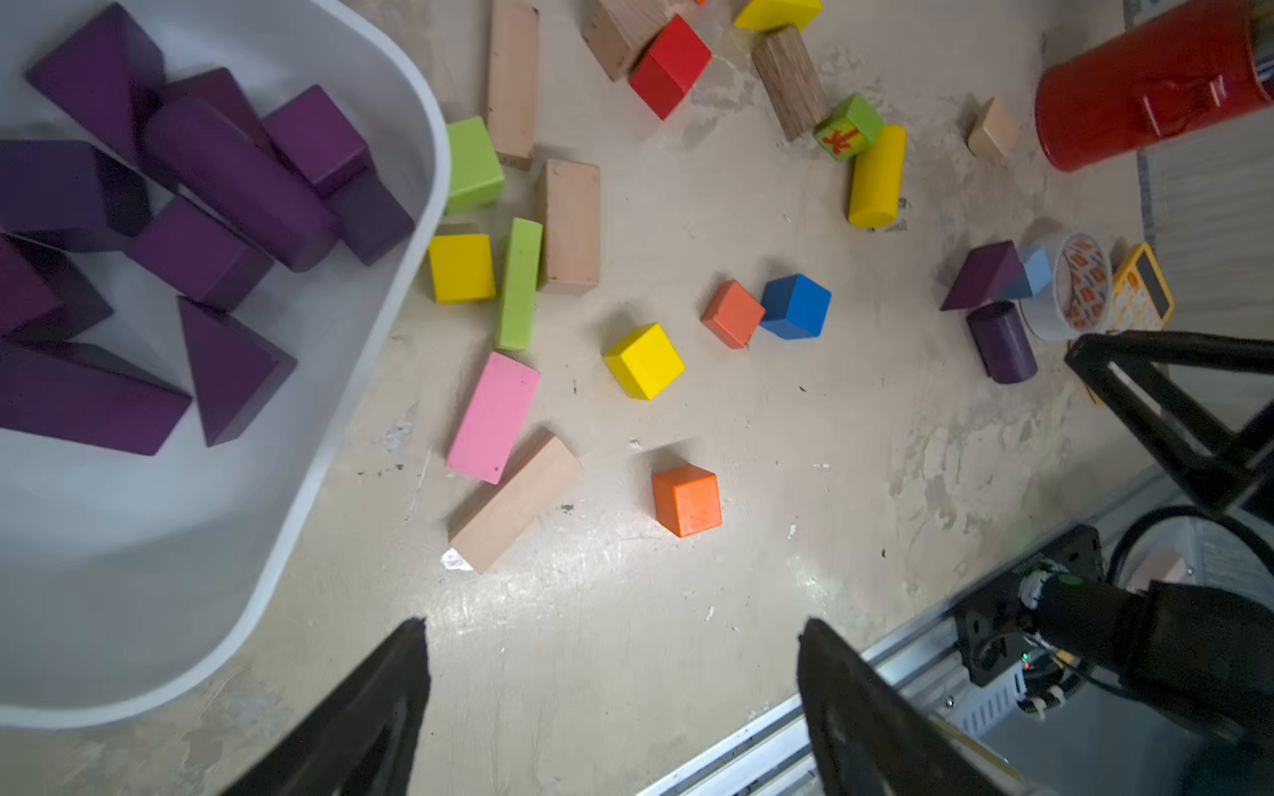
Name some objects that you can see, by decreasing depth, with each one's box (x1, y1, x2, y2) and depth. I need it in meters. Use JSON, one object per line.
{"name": "yellow cylinder", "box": [847, 125, 907, 229], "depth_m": 0.302}
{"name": "wooden block", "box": [752, 26, 827, 141], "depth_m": 0.280}
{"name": "orange cube", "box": [701, 281, 765, 349], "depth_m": 0.274}
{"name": "blue cube", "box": [760, 275, 831, 340], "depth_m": 0.273}
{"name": "orange cube", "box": [652, 465, 722, 538], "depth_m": 0.252}
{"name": "yellow block", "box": [604, 324, 686, 400], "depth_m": 0.240}
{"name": "wooden block", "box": [450, 434, 581, 573], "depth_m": 0.229}
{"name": "pink block", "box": [447, 352, 540, 484], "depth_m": 0.229}
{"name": "wooden block", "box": [486, 0, 539, 170], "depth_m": 0.227}
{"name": "wooden block", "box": [536, 160, 602, 295], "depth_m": 0.224}
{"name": "yellow block", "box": [429, 234, 496, 304], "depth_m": 0.220}
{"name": "green block", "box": [496, 218, 543, 351], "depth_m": 0.217}
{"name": "green block", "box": [446, 117, 504, 214], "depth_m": 0.208}
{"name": "purple block", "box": [264, 86, 374, 197], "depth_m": 0.186}
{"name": "purple block", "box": [178, 297, 297, 447], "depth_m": 0.180}
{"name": "purple block", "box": [145, 97, 340, 272], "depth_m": 0.174}
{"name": "purple block", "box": [127, 196, 272, 310], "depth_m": 0.173}
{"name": "purple block", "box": [26, 4, 176, 190], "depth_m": 0.165}

